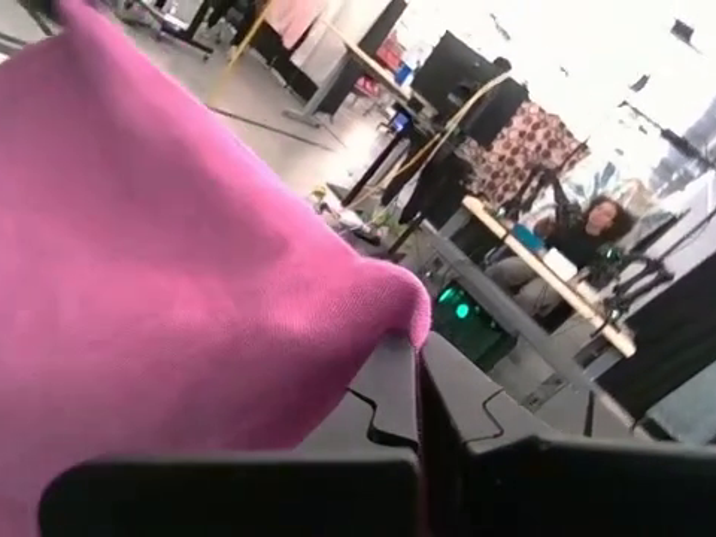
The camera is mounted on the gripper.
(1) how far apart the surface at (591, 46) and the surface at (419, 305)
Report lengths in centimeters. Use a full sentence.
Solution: The direct distance between the surface at (591, 46) and the surface at (419, 305) works out to 429 centimeters.
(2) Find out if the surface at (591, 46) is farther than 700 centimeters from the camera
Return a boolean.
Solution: False
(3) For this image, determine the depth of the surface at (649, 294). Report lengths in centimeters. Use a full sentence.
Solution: The scene depth at the surface at (649, 294) is 296 centimeters.
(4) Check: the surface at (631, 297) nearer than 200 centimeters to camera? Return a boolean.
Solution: False
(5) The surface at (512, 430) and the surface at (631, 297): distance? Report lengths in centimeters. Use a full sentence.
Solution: The surface at (631, 297) lies at a distance from the surface at (512, 430) of about 323 centimeters.
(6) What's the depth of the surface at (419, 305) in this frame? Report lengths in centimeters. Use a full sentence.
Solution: The distance from the camera to the surface at (419, 305) comes out to 11 centimeters.
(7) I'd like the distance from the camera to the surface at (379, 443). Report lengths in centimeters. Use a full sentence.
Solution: The picture puts the surface at (379, 443) at a depth of 6 centimeters.
